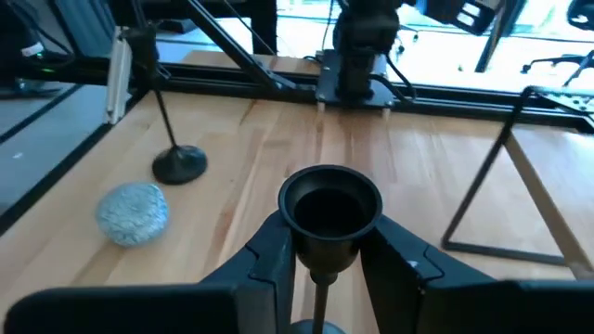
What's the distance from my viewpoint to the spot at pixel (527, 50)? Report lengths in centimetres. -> Approx. 288.4 cm.
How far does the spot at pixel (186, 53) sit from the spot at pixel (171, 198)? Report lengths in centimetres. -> Approx. 42.6 cm.
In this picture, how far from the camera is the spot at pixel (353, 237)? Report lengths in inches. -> Approx. 3.3 in.
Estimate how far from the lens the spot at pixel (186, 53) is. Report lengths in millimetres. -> Approx. 651 mm.
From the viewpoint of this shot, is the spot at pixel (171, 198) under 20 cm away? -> No.
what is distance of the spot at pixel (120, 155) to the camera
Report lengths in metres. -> Approx. 0.404 m.
